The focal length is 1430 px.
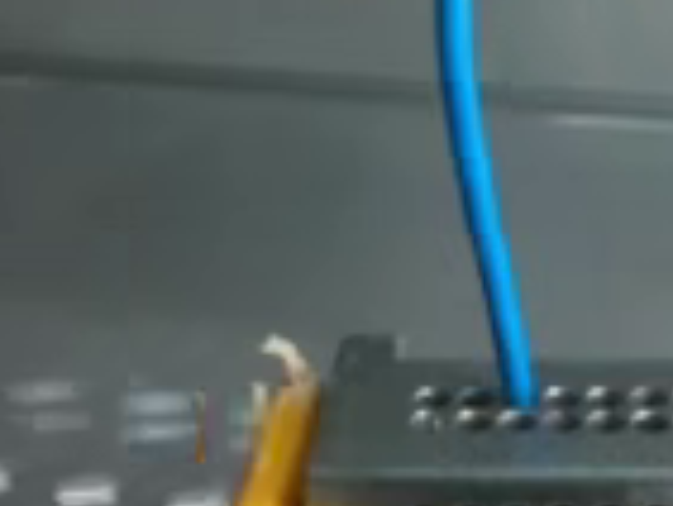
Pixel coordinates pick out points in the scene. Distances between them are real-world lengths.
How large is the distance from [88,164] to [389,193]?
1.95 inches

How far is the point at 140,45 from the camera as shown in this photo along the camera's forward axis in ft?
0.74

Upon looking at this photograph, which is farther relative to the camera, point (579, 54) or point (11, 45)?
point (11, 45)

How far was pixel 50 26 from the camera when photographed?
0.751 ft

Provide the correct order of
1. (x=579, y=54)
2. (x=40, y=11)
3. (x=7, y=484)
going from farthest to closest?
(x=7, y=484)
(x=40, y=11)
(x=579, y=54)

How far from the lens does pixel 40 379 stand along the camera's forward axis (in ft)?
0.81

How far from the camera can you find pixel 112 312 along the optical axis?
23.9 centimetres

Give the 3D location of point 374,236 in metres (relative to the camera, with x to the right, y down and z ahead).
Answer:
(0.006, -0.003, 0.219)

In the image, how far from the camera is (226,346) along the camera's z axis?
0.23 m

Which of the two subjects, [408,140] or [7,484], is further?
[7,484]

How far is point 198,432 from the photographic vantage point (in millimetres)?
239

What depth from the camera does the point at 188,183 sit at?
0.23 metres

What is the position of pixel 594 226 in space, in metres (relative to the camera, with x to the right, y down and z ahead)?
(0.037, -0.004, 0.206)

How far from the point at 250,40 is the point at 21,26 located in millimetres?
38

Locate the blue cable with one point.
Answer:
(460, 54)

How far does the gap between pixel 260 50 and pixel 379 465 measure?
0.12m

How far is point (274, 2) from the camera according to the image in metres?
0.21

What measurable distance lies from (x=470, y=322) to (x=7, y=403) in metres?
0.08
